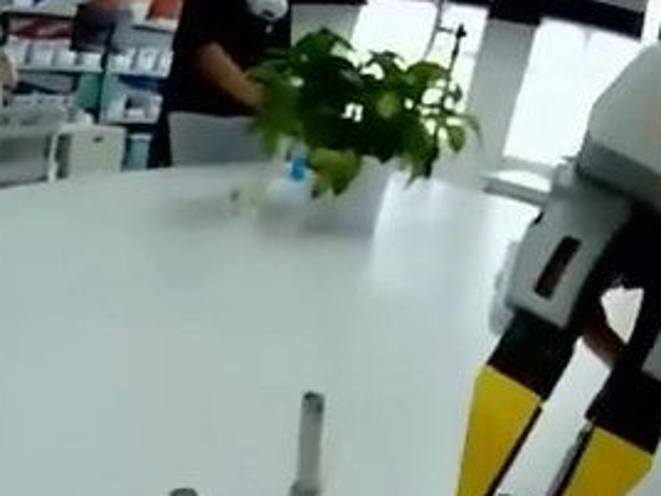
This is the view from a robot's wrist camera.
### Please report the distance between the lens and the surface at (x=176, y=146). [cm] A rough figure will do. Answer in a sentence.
The surface at (x=176, y=146) sits 145 cm from the camera.

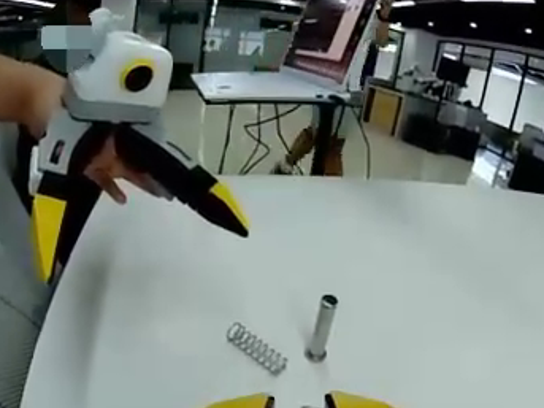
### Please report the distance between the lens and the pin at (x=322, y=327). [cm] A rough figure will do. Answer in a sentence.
The pin at (x=322, y=327) sits 22 cm from the camera.

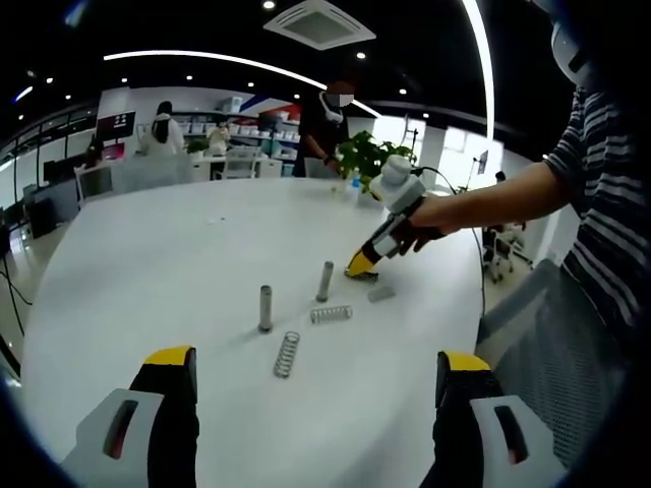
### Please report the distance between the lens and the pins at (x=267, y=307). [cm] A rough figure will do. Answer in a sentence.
The pins at (x=267, y=307) sits 21 cm from the camera.

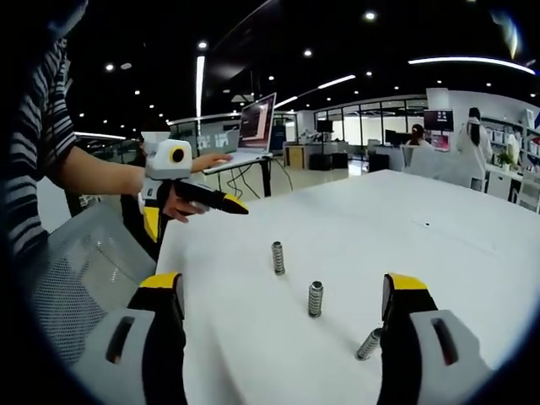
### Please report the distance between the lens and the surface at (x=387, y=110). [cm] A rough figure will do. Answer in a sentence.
The surface at (x=387, y=110) sits 406 cm from the camera.

